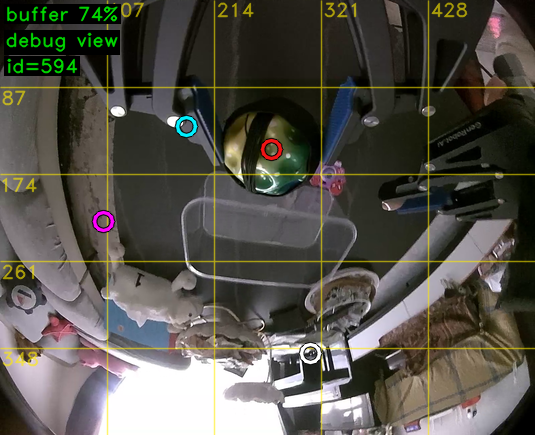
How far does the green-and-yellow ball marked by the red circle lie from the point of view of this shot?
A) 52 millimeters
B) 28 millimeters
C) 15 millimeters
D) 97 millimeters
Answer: D) 97 millimeters
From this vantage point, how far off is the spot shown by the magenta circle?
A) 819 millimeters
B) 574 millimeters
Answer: A) 819 millimeters
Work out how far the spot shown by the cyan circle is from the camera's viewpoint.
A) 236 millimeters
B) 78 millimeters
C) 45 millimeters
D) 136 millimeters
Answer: B) 78 millimeters
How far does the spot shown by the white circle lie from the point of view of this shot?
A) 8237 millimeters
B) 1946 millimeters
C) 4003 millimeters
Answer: B) 1946 millimeters
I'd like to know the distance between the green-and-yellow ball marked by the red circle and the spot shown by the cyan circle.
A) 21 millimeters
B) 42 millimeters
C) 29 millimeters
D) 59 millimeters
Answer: B) 42 millimeters
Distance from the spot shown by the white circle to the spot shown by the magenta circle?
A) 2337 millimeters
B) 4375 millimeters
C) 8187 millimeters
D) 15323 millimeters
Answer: A) 2337 millimeters
